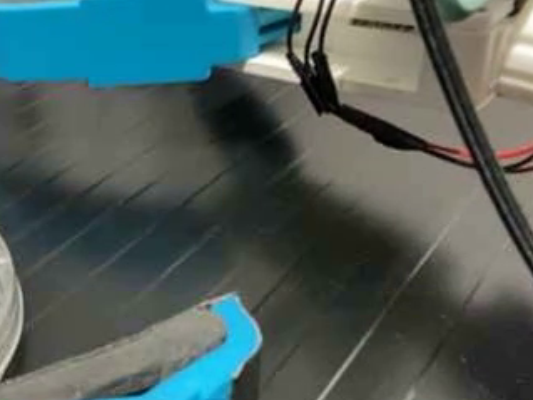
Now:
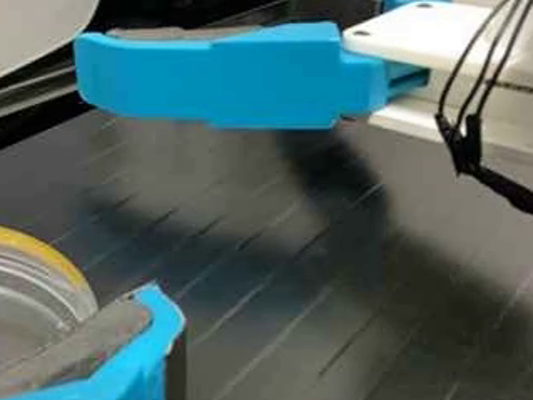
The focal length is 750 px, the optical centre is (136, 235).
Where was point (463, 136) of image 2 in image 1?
[314, 73]
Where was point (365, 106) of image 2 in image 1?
[237, 54]
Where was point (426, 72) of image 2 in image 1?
[298, 18]
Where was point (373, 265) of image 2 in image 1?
[259, 209]
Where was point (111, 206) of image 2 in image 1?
[3, 170]
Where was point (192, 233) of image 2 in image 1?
[83, 191]
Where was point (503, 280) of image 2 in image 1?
[385, 215]
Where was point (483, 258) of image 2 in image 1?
[368, 196]
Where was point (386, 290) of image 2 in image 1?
[269, 232]
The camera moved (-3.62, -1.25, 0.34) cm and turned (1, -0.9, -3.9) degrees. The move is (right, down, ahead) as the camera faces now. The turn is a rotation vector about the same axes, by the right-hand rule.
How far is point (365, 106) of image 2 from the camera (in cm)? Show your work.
In image 1: (237, 54)
Lens distortion: small
With the camera's turn undone = (237, 54) rotated by (-1, 0.9, 3.9) degrees = (260, 75)
Parallax in x = 260 − 365 = -105 px
Pixels from centre = 260 − 136 = 124 px
Depth = (focal length × move right − pixels from centre × move ahead) ÷ parallax = (750 × (-3.62) − 124 × 0.34) ÷ (-105) = (-2715 − 42.16) ÷ (-105) = -2757.16 ÷ (-105) = 26.3 cm
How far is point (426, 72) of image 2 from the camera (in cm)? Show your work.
In image 1: (298, 18)
Lens distortion: small
With the camera's turn undone = (298, 18) rotated by (-1, 0.9, 3.9) degrees = (324, 43)
Parallax in x = 324 − 426 = -102 px
Pixels from centre = 324 − 136 = 188 px
Depth = (focal length × move right − pixels from centre × move ahead) ÷ parallax = (750 × (-3.62) − 188 × 0.34) ÷ (-102) = (-2715 − 63.92) ÷ (-102) = -2778.92 ÷ (-102) = 27.2 cm
